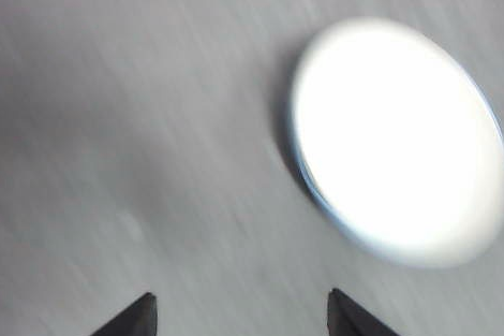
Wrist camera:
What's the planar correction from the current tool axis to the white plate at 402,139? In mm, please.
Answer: 139 millimeters to the right, 39 millimeters down
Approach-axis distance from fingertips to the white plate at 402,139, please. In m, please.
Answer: approx. 0.315 meters
